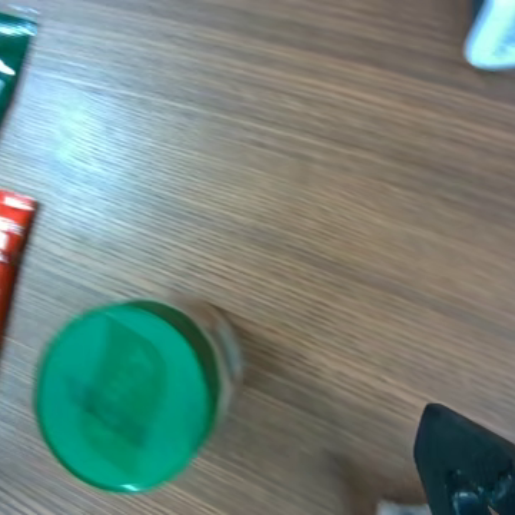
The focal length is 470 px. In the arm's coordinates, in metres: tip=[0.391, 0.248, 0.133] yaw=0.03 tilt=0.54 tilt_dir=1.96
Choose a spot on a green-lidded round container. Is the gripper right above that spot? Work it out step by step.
Green-lidded round container: pixel (138, 379)
Where the gripper would land: (251, 346)
Error right in the picture ≈ -0.029 m
Error up in the picture ≈ -0.001 m
Picture right, in the arm's axes = (cos(yaw), sin(yaw)) = (cos(0.03), sin(0.03)) = (1.000, 0.030)
Picture up, in the arm's axes = (-sin(yaw), cos(yaw)) = (-0.030, 1.000)
Move = error right · picture right + error up · picture up = -0.029 · (1.000, 0.030) + (-0.001) · (-0.030, 1.000) = (-0.029, -0.002) m
Target = tip + move = (0.391, 0.248) + (-0.029, -0.002) = (0.362, 0.246) m
Distance to move = √((-0.029)² + (-0.002)²) = 0.029 m
Lined up (within 0.02 m)? 0.029 ≥ 0.02, so no
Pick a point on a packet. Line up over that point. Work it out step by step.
Packet: pixel (2, 212)
Where the gripper would land: (251, 346)
Error right in the picture ≈ -0.139 m
Error up in the picture ≈ 0.071 m
Picture right, in the arm's axes = (cos(yaw), sin(yaw)) = (cos(0.03), sin(0.03)) = (1.000, 0.030)
Picture up, in the arm's axes = (-sin(yaw), cos(yaw)) = (-0.030, 1.000)
Move = error right · picture right + error up · picture up = -0.139 · (1.000, 0.030) + 0.071 · (-0.030, 1.000) = (-0.141, 0.067) m
Target = tip + move = (0.391, 0.248) + (-0.141, 0.067) = (0.250, 0.315) m
Distance to move = √((-0.141)² + 0.067²) = 0.156 m
Lined up to begin with (within 0.02 m)? 0.156 ≥ 0.02, so no
